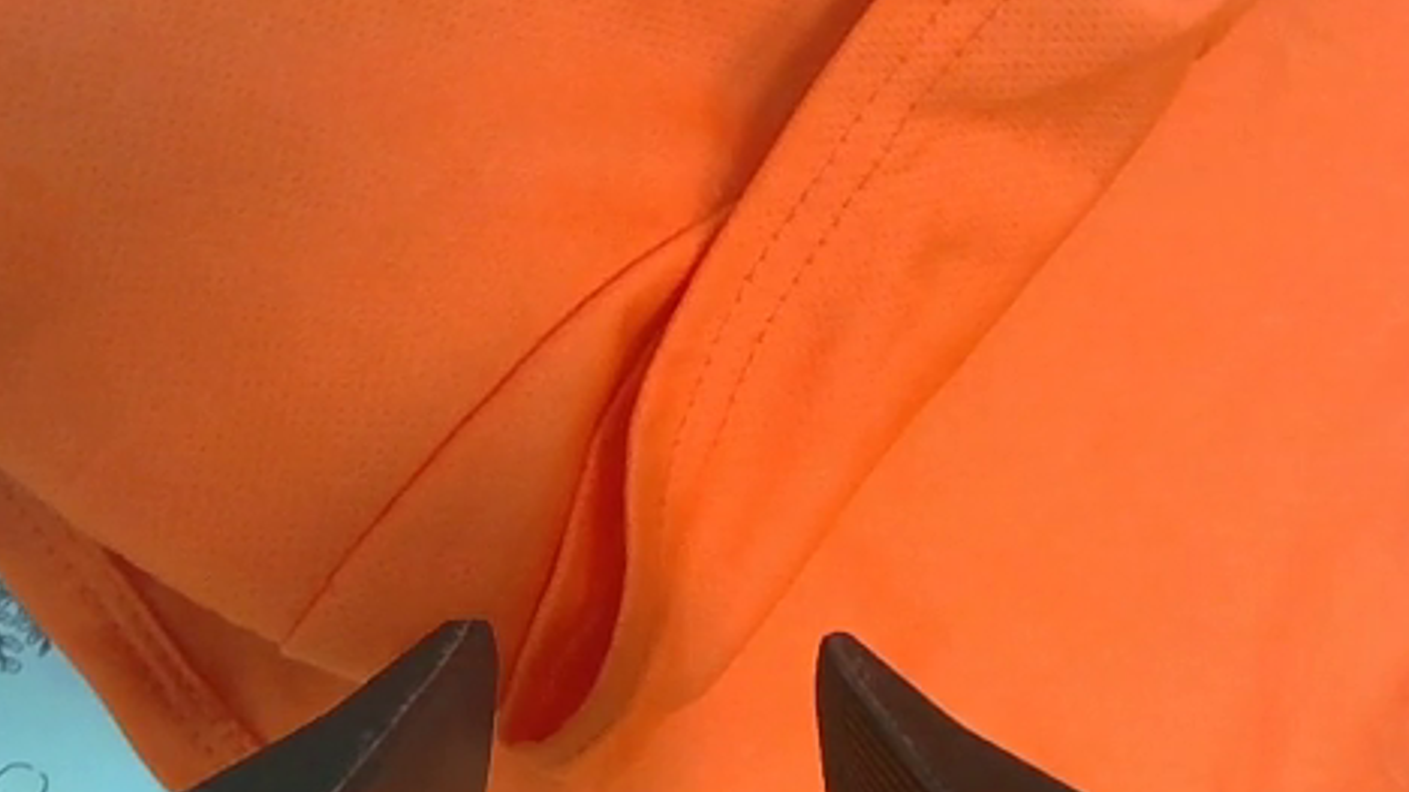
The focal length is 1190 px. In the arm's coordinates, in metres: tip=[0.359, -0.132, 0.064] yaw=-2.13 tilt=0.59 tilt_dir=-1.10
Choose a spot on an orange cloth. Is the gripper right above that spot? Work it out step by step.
Orange cloth: pixel (1025, 230)
Where the gripper would land: (594, 577)
Gap right in the image ≈ 0.068 m
Gap up in the image ≈ 0.045 m
Image right, in the arm's axes = (cos(yaw), sin(yaw)) = (cos(-2.13), sin(-2.13)) = (-0.531, -0.848)
Image up, in the arm's axes = (-sin(yaw), cos(yaw)) = (0.848, -0.531)
Move = gap right × image right + gap up × image up = 0.068 × (-0.531, -0.848) + 0.045 × (0.848, -0.531) = (0.002, -0.082) m
Target = tip + move = (0.359, -0.132) + (0.002, -0.082) = (0.361, -0.214) m
Length of the move = √(0.002² + (-0.082)²) = 0.082 m
Lined up (within 0.02 m)? 0.082 ≥ 0.02, so no
